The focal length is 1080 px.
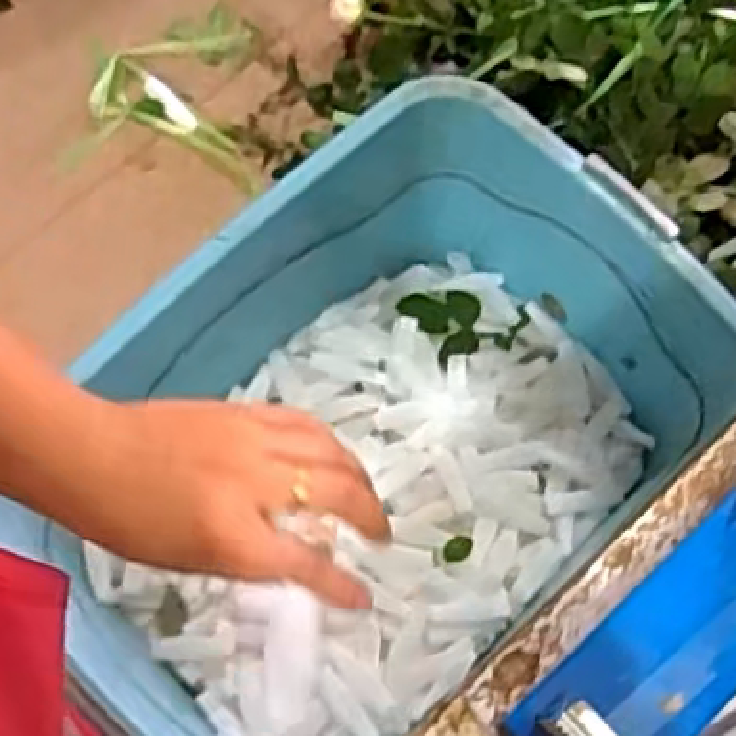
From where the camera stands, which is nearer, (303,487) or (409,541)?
(303,487)

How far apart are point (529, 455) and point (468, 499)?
9.0 centimetres

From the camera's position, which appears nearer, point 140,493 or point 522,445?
point 140,493

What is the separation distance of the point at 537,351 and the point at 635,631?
0.817 metres

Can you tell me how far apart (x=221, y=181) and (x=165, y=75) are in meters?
0.189

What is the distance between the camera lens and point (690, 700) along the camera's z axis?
1.374 ft

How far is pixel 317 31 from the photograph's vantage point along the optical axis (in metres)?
1.601

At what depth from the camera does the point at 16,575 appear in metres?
0.251

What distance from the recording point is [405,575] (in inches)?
42.62

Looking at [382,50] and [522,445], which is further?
[382,50]

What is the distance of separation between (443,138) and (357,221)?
4.95 inches

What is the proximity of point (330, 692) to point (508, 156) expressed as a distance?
567 mm

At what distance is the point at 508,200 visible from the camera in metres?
1.179

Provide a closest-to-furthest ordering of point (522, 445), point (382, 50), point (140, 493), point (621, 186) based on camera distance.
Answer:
point (140, 493) < point (621, 186) < point (522, 445) < point (382, 50)

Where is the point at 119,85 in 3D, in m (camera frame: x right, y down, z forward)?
(-0.335, -0.380, 1.583)

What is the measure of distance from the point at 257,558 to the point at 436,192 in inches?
32.59

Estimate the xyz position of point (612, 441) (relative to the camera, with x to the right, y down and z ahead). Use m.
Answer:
(0.276, 0.084, 1.199)

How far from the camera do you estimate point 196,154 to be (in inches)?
60.44

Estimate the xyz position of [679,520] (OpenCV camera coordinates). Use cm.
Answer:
(14.1, 6.9, 47.6)

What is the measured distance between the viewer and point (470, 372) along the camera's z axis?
48.01 inches

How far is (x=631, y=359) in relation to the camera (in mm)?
1185

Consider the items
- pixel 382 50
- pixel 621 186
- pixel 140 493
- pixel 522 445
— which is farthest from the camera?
pixel 382 50

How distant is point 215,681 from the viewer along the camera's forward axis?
1043 millimetres
